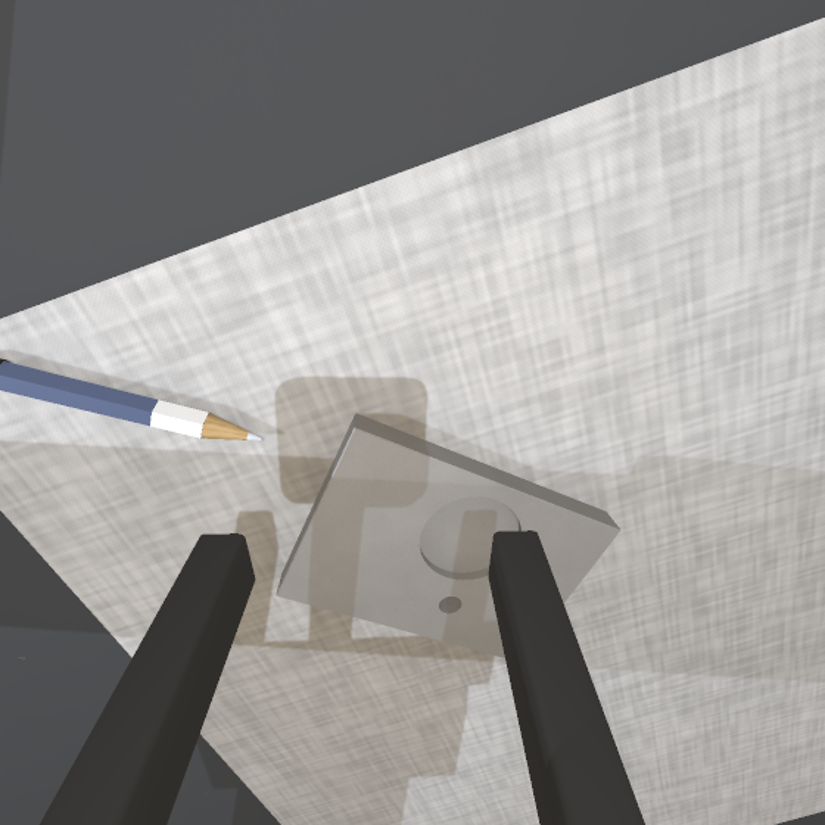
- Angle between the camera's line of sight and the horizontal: 66 degrees
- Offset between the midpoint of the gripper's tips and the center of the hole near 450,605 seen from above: 0.063 metres
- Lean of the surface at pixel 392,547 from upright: 90 degrees
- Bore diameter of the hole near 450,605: 0.009 metres
